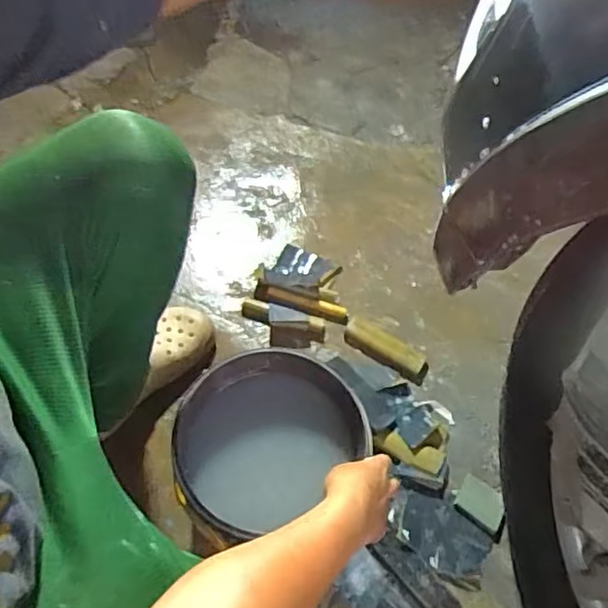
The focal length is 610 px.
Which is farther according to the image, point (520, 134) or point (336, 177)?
point (336, 177)

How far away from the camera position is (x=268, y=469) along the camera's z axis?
79.1 centimetres

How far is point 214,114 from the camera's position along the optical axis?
135.1cm

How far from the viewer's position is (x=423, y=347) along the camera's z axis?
107.7 centimetres

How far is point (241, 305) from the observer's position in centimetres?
107.9

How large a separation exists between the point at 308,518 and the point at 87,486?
200 millimetres

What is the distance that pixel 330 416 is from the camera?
805 mm

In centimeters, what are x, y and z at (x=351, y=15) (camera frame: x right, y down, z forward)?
(11.4, -68.7, 145.9)

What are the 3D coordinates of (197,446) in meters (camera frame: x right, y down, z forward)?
(-0.137, 0.184, 0.790)

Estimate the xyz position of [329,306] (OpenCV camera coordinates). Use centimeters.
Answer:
(4.6, 0.5, 109.0)

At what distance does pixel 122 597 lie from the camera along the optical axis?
49.8 centimetres

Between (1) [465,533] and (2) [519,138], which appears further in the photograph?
(1) [465,533]

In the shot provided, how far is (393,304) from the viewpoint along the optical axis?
1.112 meters

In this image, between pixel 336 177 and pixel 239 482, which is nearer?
pixel 239 482

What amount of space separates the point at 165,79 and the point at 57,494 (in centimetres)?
111.9

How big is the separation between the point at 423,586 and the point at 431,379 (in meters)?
0.331

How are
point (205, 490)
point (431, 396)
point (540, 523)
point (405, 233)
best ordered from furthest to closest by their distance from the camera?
1. point (405, 233)
2. point (431, 396)
3. point (540, 523)
4. point (205, 490)

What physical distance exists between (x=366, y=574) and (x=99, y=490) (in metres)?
0.503

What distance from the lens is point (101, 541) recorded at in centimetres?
51.5

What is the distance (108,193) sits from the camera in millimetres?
571

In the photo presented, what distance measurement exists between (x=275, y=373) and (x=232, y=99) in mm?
799

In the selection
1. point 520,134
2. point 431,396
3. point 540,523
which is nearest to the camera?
point 520,134

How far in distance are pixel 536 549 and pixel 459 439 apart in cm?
19.7
